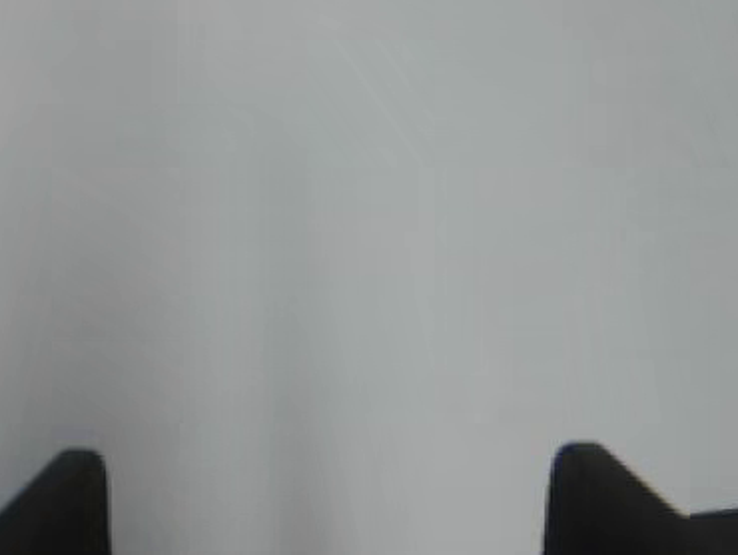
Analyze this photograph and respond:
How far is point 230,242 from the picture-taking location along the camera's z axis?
0.273 metres

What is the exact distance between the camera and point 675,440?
0.850 feet

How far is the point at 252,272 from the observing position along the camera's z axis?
27.0 cm

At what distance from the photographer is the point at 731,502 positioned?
0.255m

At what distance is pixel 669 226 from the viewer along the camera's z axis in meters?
0.281

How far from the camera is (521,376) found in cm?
26.3

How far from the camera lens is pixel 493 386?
0.262 m

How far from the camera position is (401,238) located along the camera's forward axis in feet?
0.904

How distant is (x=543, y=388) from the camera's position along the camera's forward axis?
10.34 inches
